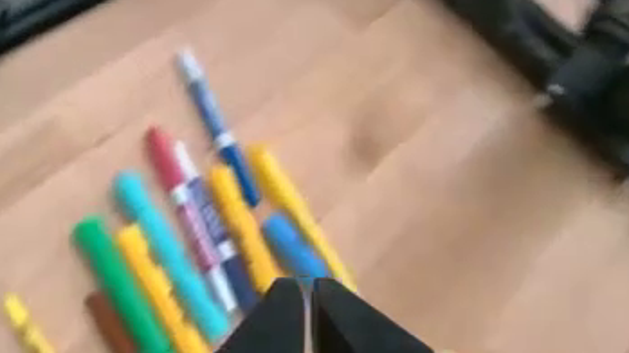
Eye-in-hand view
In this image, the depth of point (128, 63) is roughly 16.6 inches.
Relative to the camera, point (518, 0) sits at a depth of 22.5 inches.
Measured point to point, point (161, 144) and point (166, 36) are 4.0 inches apart.
